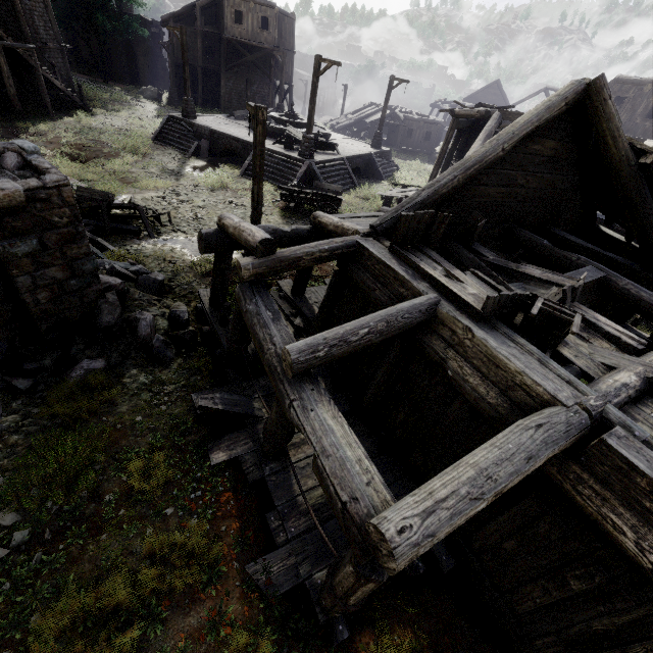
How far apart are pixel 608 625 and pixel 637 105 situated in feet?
98.7

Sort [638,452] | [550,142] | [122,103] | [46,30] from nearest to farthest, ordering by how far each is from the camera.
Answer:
[638,452], [550,142], [46,30], [122,103]

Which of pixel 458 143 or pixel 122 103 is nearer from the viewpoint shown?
pixel 458 143

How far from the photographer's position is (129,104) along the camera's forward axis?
2909 cm

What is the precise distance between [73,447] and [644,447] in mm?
7204

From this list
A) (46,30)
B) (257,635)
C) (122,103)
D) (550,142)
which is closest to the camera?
(257,635)

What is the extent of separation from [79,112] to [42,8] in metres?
7.63

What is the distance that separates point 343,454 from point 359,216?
667 centimetres

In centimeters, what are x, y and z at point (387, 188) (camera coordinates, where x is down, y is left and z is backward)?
(-976, -429, -2305)

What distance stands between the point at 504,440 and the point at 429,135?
138 feet

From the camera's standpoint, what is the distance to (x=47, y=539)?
4.17 meters

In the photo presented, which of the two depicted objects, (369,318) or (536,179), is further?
(536,179)

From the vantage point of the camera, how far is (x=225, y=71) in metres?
33.3

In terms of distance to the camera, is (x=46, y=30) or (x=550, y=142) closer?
(x=550, y=142)

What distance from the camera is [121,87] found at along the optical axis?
3366 centimetres

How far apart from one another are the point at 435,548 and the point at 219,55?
147ft

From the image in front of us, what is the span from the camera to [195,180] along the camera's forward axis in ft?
55.8

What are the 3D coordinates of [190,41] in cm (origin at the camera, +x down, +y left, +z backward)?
(-2888, 1379, -3306)

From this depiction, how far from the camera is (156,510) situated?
474 cm

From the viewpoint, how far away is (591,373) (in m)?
4.39

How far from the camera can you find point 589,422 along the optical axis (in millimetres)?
3391

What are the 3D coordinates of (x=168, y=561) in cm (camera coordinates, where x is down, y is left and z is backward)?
(311, 209, -432)

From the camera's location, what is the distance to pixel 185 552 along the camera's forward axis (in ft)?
14.4
